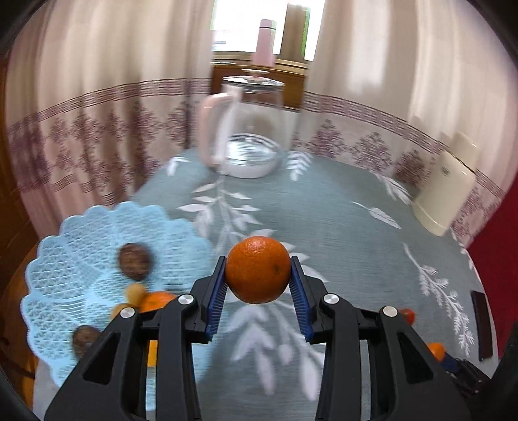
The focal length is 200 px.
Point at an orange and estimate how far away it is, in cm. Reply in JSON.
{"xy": [258, 271], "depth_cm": 9.7}
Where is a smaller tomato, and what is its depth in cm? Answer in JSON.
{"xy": [409, 314], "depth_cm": 16.9}
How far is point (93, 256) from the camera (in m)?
0.175
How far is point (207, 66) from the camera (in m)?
0.437
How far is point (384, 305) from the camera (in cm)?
20.4
